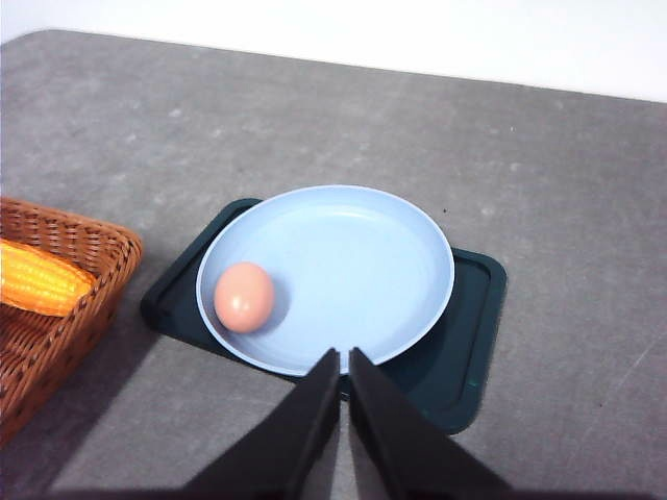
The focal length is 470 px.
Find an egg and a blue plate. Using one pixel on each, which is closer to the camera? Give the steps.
Egg: at (244, 297), depth ≈ 33.3 cm
Blue plate: at (345, 251), depth ≈ 40.5 cm
Compare the depths: 33.3 < 40.5
Answer: egg
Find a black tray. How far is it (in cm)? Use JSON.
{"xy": [474, 343], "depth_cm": 34.2}
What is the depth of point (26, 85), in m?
0.690
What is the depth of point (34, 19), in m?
0.859
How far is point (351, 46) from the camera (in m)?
0.687
